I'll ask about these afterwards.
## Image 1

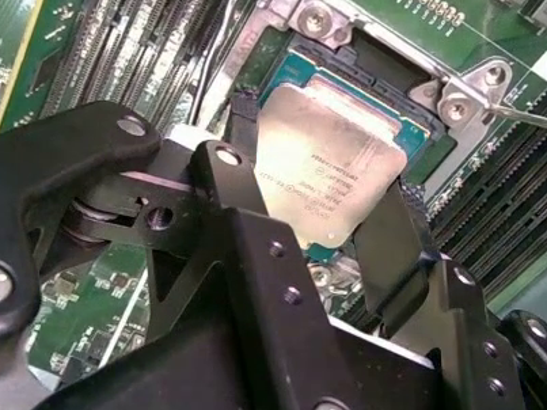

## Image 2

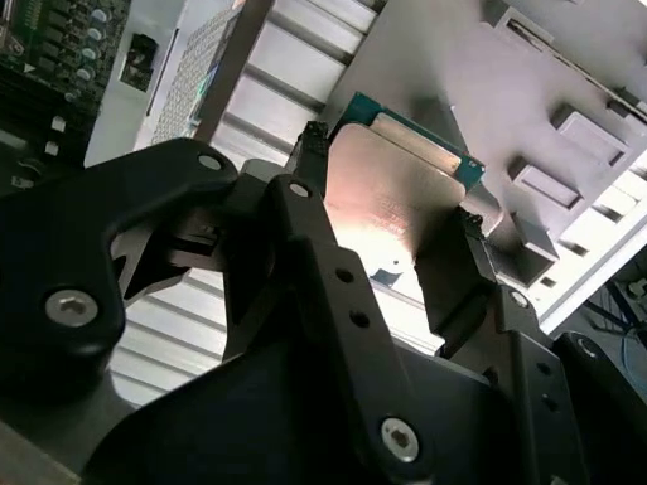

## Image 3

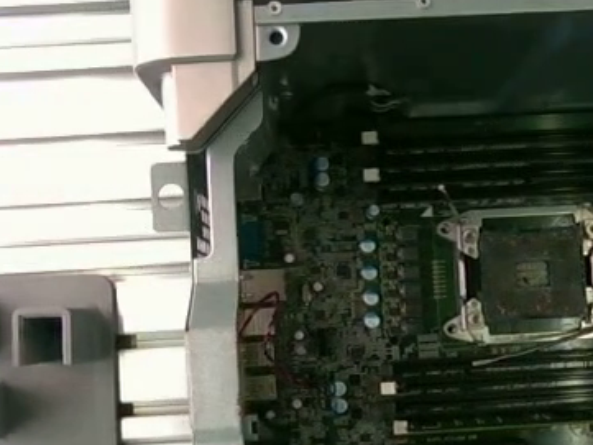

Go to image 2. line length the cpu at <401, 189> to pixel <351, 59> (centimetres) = 22.0
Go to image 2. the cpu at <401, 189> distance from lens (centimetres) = 14.7
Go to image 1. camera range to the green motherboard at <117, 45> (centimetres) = 14.5
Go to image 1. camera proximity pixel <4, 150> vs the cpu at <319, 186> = pixel <4, 150>
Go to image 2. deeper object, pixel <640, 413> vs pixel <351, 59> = pixel <351, 59>
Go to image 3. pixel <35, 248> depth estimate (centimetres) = 38.8
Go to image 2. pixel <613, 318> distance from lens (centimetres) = 114.1
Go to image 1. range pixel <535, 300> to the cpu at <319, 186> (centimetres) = 9.2
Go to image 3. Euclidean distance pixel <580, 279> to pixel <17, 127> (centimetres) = 33.7
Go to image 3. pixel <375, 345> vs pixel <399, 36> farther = pixel <375, 345>
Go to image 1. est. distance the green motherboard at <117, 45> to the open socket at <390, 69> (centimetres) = 7.5
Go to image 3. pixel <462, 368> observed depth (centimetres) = 35.1
